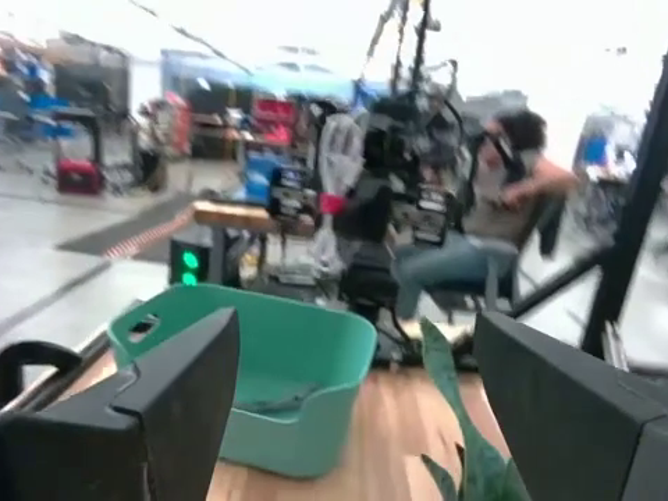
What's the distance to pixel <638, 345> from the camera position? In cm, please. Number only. 287.0
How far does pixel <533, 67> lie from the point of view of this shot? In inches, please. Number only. 178.1
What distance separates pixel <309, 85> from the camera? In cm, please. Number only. 503.7
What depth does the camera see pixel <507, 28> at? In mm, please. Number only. 4446
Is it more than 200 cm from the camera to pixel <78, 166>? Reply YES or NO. YES
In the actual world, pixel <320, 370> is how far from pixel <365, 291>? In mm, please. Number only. 146
